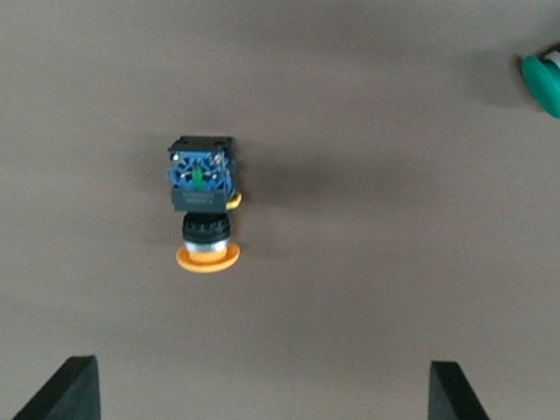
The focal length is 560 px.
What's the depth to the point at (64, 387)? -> around 137 millimeters
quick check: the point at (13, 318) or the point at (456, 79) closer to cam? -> the point at (456, 79)
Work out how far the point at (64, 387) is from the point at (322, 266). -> around 252 millimeters
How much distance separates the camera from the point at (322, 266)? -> around 377 millimeters
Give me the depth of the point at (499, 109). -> around 317 millimeters
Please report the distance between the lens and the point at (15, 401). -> around 459 millimeters
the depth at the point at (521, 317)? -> around 379 millimeters
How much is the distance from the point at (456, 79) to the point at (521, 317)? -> around 174 millimeters
